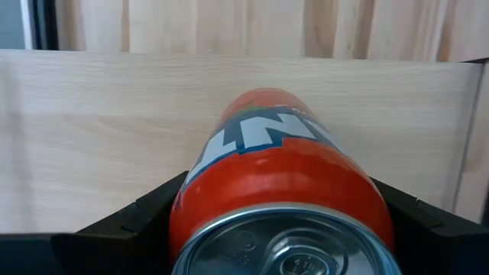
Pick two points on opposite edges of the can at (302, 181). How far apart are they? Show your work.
True size ≈ 5.1 cm
Opposite edges: (184, 181), (371, 181)
Apparent size = 371 − 184 = 187 px
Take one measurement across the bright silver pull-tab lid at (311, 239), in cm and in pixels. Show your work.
True size ≈ 4.3 cm
Opposite edges: (192, 239), (377, 239)
Apparent size = 377 − 192 = 185 px
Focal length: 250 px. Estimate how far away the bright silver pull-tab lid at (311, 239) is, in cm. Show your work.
Distance = focal length × true size / apparent size = 250 × 4.3 / 185 = 5.8 cm
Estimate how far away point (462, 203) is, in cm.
19.5
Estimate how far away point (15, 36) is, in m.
0.32
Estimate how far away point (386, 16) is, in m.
0.31
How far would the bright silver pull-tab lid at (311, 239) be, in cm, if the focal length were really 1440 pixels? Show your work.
Distance = focal length × true size / apparent size = 1440 × 4.3 / 185 = 33.5 cm
